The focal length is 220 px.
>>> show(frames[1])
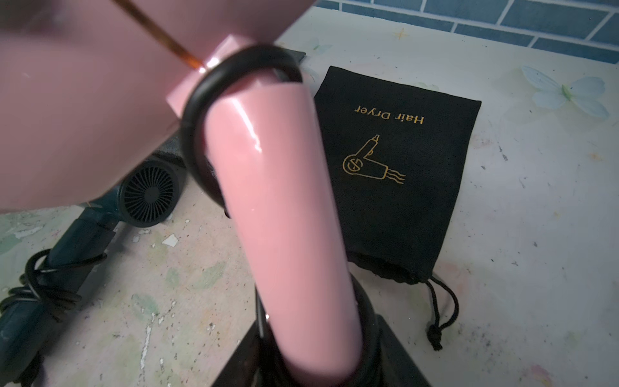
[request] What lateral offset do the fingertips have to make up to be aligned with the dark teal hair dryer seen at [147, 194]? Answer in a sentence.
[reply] The left/right gap between the gripper fingers and the dark teal hair dryer seen at [147, 194] measures 17.3 cm left.
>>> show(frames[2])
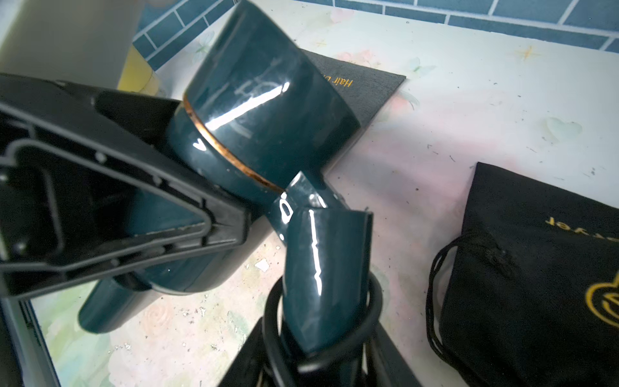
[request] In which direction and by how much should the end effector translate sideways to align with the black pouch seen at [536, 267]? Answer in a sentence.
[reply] The arm's lateral step to align the jaws with the black pouch seen at [536, 267] is 15.5 cm right.
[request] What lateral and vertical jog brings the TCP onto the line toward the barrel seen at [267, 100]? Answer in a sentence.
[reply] The in-plane displacement between the gripper axis and the barrel seen at [267, 100] amounts to 1.5 cm left and 8.3 cm up.
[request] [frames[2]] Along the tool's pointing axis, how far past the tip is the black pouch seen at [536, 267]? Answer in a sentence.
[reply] Projected onto the approach axis, the distance from the fingertips to the black pouch seen at [536, 267] comes to 5.5 cm.
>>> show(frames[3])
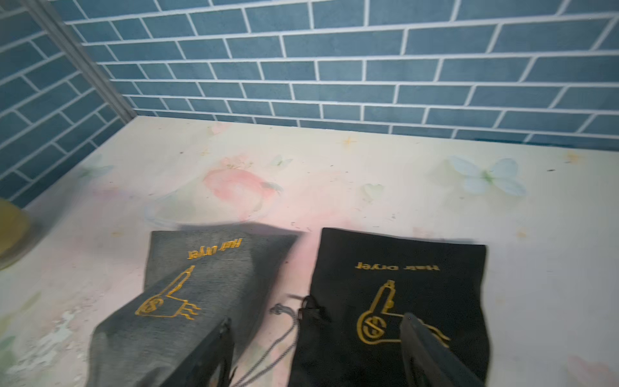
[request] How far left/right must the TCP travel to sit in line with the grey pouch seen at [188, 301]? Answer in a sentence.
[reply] To line the gripper up with the grey pouch seen at [188, 301], it needs to move 12.9 cm left.
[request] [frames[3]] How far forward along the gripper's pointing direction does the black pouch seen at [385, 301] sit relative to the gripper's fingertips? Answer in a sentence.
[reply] Depth-wise, along the approach, the black pouch seen at [385, 301] lies in front of the fingers by 8.4 cm.
